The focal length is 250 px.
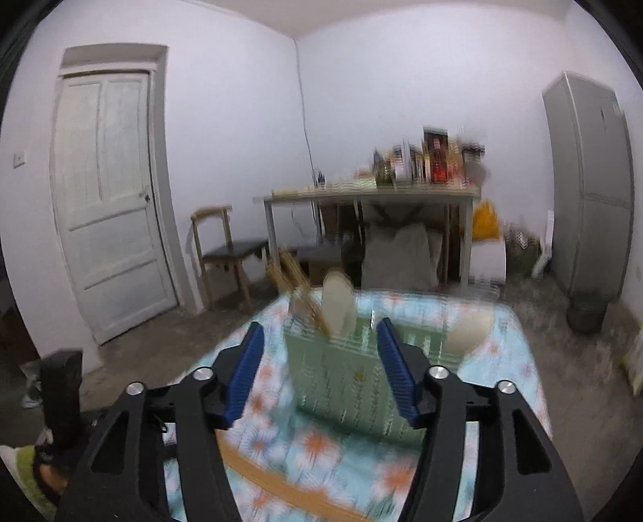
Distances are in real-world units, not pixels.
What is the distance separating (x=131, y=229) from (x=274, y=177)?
1355 mm

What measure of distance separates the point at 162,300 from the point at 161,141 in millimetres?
1192

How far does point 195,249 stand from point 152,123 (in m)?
1.048

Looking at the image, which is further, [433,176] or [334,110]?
[334,110]

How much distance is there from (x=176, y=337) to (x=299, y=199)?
44.55 inches

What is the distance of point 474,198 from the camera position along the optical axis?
0.823 metres

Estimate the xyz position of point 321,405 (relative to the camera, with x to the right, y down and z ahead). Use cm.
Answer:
(0.3, 16.9, 26.4)

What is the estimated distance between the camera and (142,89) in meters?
1.162

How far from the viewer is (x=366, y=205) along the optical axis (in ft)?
7.334

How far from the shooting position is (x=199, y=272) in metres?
1.655

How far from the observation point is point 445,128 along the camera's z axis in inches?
68.58

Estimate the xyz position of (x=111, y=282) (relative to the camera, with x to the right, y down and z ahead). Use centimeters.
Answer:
(-145.1, 12.2, 127.7)

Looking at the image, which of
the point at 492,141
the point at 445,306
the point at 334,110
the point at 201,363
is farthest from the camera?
the point at 334,110

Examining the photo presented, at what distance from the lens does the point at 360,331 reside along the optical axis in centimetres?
26.5

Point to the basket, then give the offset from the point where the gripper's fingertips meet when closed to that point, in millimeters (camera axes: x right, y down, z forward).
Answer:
[349,385], offset (31, 85, 100)

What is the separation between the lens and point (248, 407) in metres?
0.293

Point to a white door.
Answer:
[108,200]

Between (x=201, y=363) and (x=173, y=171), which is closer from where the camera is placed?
(x=201, y=363)

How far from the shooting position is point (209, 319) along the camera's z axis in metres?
1.530
